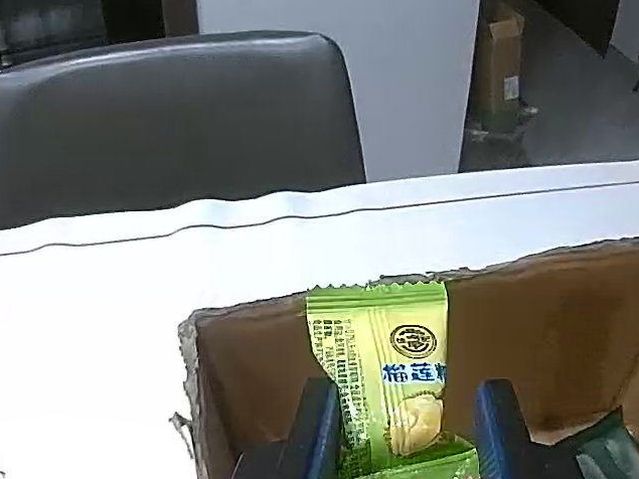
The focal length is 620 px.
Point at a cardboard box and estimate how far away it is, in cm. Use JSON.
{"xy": [495, 75], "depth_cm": 141.4}
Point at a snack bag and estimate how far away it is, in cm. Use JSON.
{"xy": [377, 339], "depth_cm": 12.6}
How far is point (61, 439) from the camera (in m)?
0.33
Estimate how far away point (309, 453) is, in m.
0.10
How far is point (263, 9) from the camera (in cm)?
116.2
